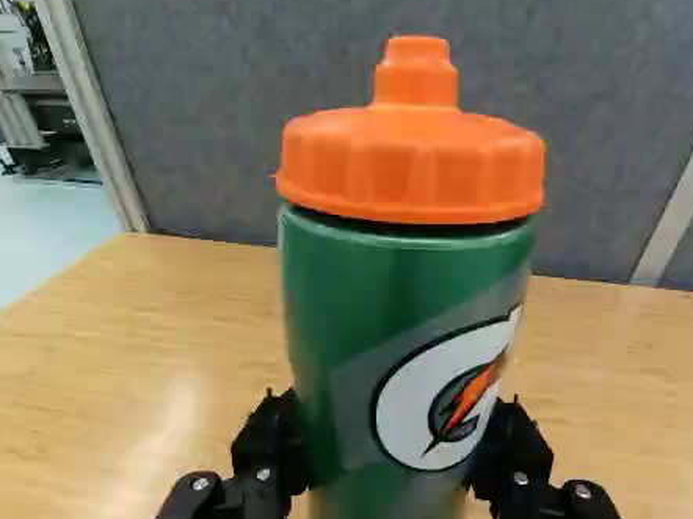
Q: the spot at [8, 314] further than 82 cm from cam
Options: No | Yes
A: No
Q: Give me the depth of the spot at [631, 85].
Options: 90.0 cm | 178.9 cm | 45.3 cm
A: 45.3 cm
Q: How far away does the table at [110, 399] sit from the point where this was shot?
Options: 82.6 cm | 174.9 cm | 18.4 cm | 39.0 cm
A: 39.0 cm
